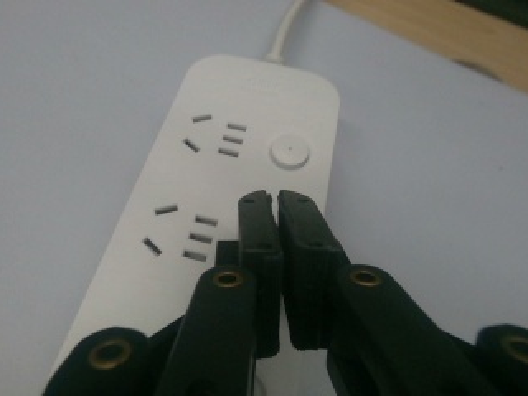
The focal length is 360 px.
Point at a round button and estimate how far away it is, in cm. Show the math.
Location: (289, 147)
Endpoints: (271, 151), (309, 151)
Apparent span = 309 - 271 = 38 px
Physical span ≈ 1.4 cm
Depth = focal length × physical span / apparent span = 360 × 1.4 / 38 = 13.3 cm
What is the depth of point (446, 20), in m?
0.257
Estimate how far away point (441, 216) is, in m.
0.161
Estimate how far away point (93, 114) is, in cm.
18.1
